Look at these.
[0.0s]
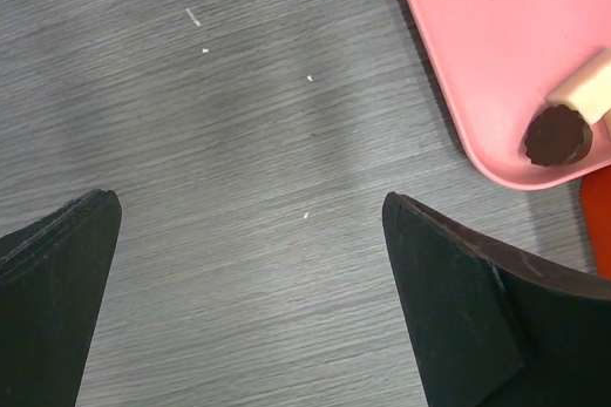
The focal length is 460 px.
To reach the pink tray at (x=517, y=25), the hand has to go right.
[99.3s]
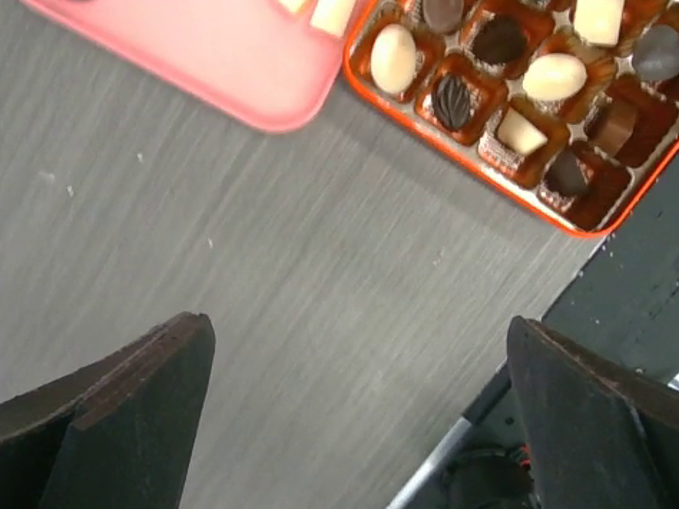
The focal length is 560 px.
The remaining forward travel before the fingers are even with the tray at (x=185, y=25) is 25.5 cm.
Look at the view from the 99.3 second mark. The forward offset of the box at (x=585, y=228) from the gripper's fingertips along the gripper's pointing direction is 13.8 cm.
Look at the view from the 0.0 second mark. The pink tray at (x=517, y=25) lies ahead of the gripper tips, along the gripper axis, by 10.5 cm.
